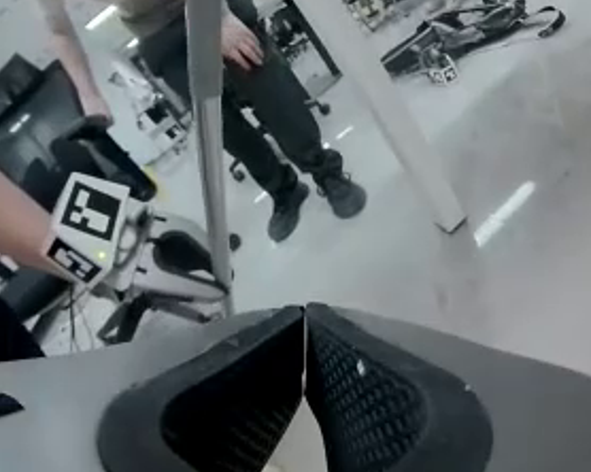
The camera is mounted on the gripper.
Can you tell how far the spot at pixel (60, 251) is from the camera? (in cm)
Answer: 25.6
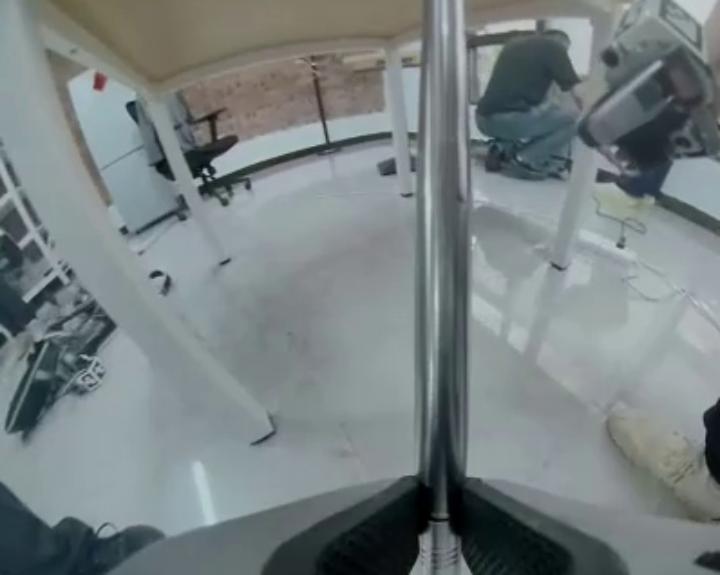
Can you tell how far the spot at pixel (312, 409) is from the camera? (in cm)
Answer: 48.9
